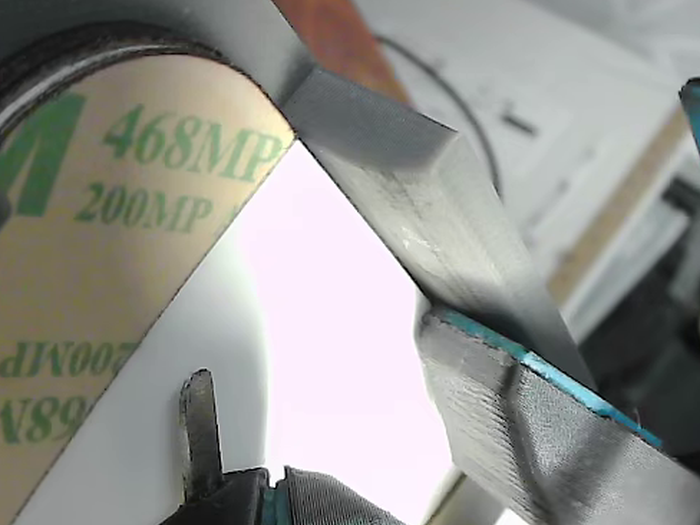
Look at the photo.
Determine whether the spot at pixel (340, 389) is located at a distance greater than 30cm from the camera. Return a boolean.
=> false
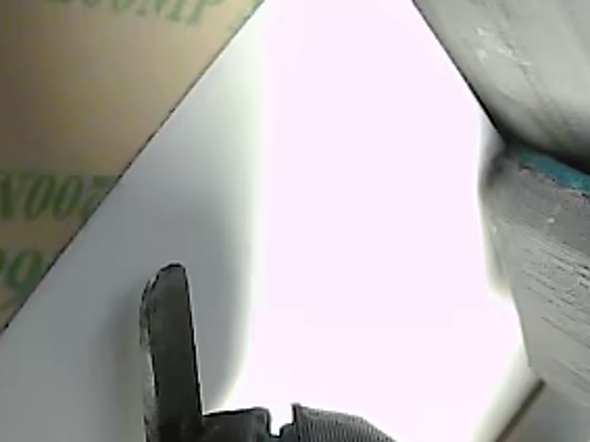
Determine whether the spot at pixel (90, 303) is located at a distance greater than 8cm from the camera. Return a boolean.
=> true
